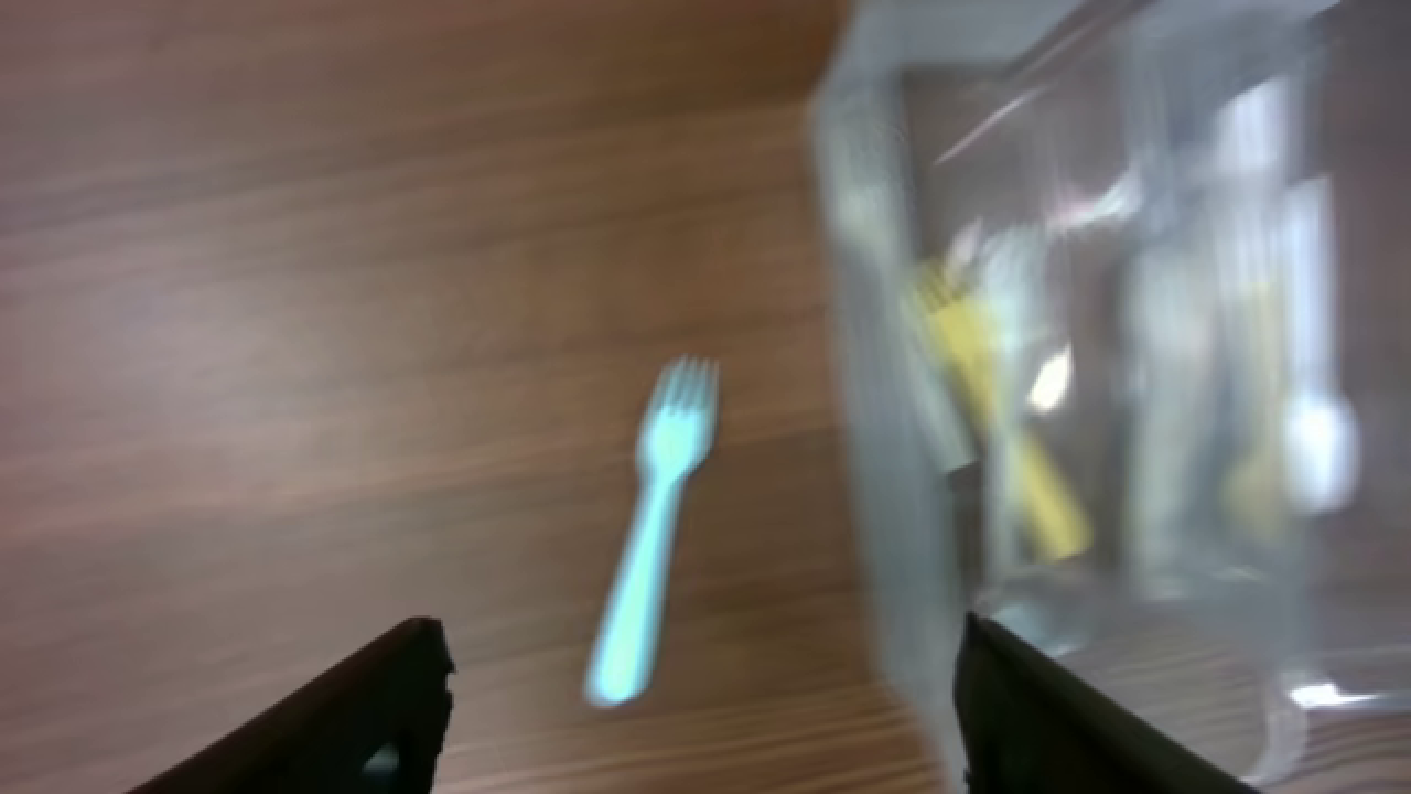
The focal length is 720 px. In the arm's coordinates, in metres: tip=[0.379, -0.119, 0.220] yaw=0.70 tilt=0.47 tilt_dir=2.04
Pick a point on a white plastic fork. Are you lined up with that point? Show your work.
White plastic fork: pixel (677, 422)
Spot straight below the gripper: (645, 473)
Error right in the image: about 0.014 m
Error up in the image: about 0.023 m
Image right, in the arm's axes = (cos(yaw), sin(yaw)) = (cos(0.70), sin(0.70)) = (0.765, 0.644)
Image up, in the arm's axes = (-sin(yaw), cos(yaw)) = (-0.644, 0.765)
Move = error right * image right + error up * image up = 0.014 * (0.765, 0.644) + 0.023 * (-0.644, 0.765) = (-0.004, 0.027) m
Target = tip + move = (0.379, -0.119) + (-0.004, 0.027) = (0.375, -0.092) m
Length of the move = sqrt((-0.004)^2 + 0.027^2) = 0.027 m
Lined up (within 0.02 m)? 0.027 >= 0.02, so no
